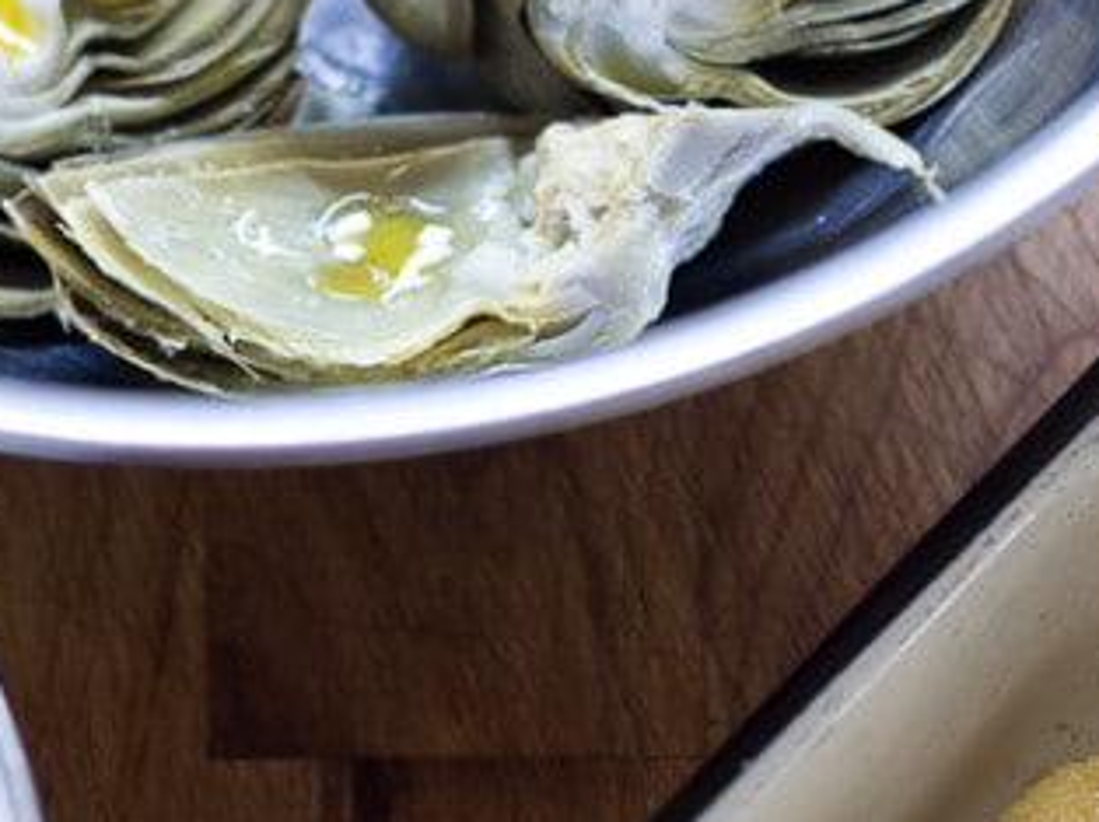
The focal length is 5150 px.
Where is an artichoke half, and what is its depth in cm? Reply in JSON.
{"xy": [404, 239], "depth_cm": 60.7}
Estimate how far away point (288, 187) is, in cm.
60.9
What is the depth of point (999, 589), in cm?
60.1
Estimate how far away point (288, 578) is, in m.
0.65
